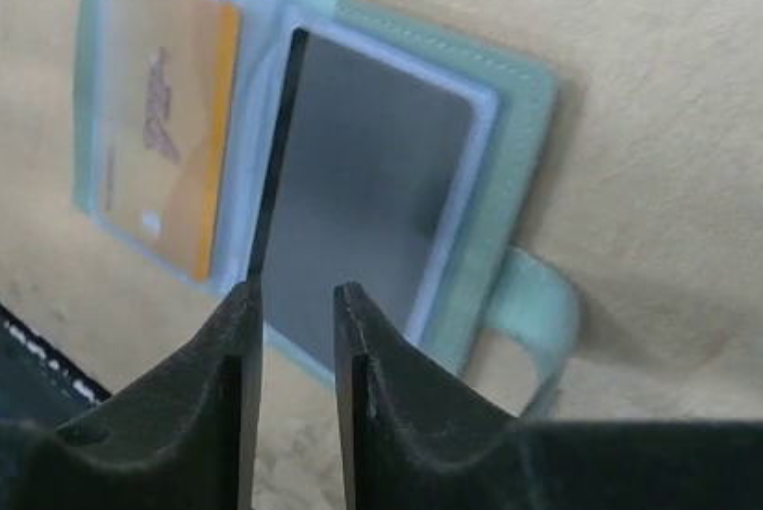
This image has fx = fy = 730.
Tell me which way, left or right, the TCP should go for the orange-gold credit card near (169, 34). left
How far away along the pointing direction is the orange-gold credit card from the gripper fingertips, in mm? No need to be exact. 102
